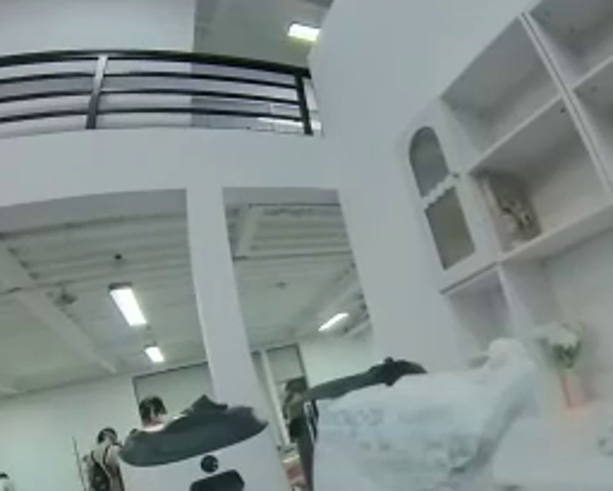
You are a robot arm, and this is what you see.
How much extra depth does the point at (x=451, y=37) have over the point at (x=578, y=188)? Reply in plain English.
51 centimetres.
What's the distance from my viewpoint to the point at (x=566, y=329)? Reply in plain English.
About 79 centimetres from the camera.
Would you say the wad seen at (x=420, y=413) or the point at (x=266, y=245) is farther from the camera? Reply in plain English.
The point at (x=266, y=245) is the more distant one.
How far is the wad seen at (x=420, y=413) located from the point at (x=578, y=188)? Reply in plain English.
Roughly 114 centimetres.
